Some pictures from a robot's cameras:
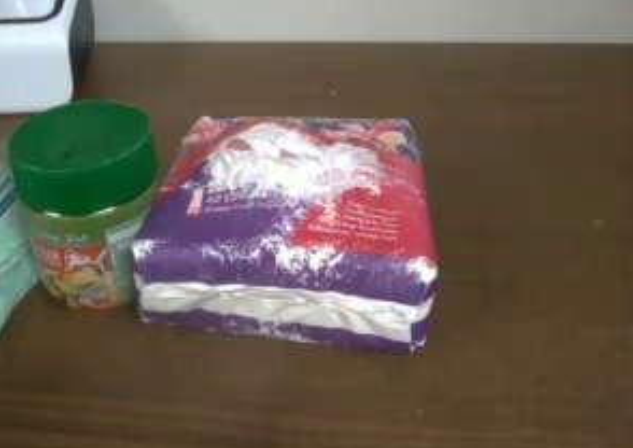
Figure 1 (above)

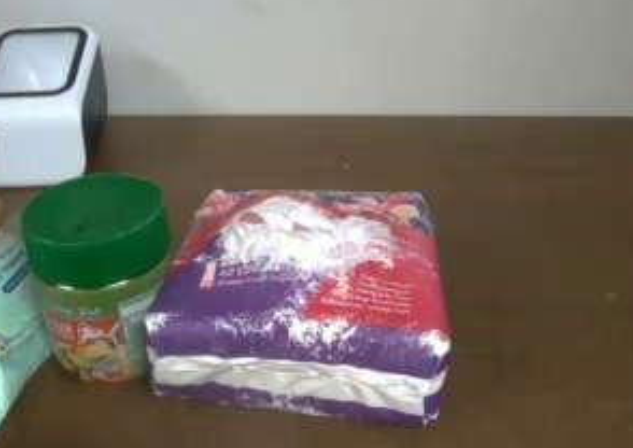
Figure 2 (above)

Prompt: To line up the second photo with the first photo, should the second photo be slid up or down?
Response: up

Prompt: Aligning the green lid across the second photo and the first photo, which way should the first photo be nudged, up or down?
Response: down

